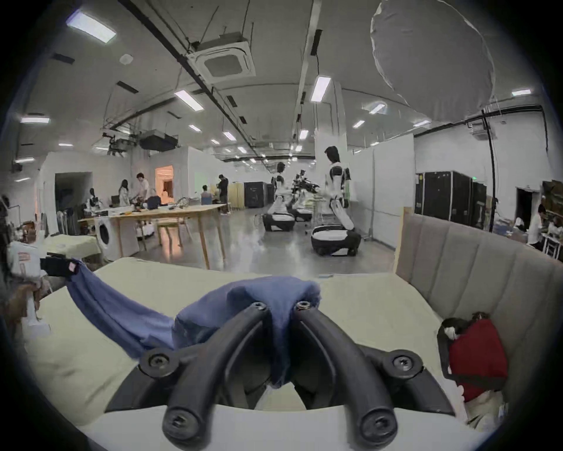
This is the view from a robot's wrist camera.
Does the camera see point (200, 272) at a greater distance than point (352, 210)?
No.
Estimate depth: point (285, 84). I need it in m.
4.73 meters.
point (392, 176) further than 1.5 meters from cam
Yes.
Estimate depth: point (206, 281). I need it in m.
0.79 meters.
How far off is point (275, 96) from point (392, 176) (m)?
6.01 meters.
